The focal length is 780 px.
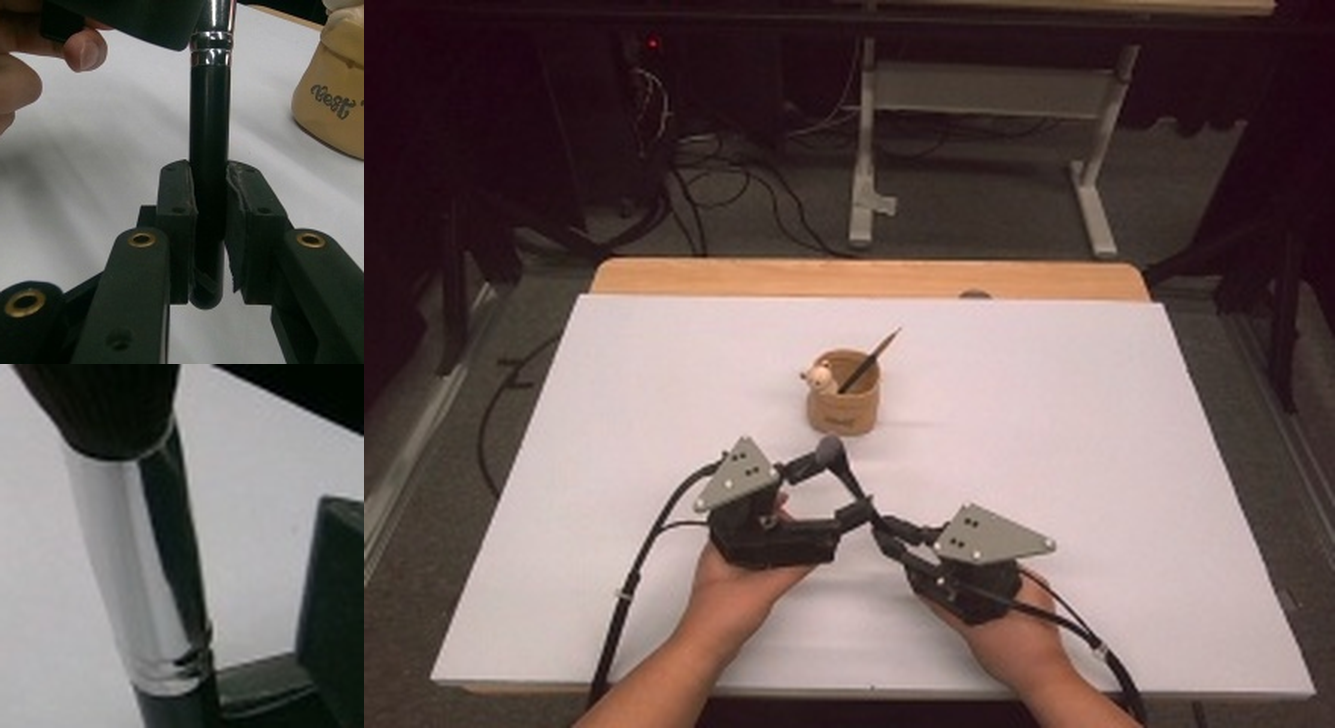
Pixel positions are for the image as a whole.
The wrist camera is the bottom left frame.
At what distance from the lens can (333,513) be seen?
10.5 centimetres

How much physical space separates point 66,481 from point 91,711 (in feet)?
0.41

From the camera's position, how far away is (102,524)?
0.284 ft

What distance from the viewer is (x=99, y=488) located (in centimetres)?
8.2

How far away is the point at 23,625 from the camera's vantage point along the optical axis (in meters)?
0.24

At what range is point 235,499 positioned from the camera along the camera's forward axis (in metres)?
0.38

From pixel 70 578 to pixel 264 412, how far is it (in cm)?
23.7

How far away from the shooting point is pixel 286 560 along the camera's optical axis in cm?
34.4

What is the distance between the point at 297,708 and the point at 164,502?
0.08 meters

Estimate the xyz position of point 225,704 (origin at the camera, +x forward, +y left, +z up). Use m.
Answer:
(0.147, -0.007, -0.028)

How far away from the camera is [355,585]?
0.332 ft

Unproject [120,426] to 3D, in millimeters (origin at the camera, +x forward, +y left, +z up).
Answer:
(75, 6, 11)

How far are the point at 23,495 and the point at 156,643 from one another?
21.5 cm

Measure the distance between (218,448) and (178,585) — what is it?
323mm

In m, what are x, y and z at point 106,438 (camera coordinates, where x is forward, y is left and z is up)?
(0.076, 0.007, 0.010)

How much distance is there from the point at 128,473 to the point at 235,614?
0.22 metres

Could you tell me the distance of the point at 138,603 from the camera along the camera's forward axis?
3.77 inches

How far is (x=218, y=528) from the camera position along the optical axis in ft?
1.13
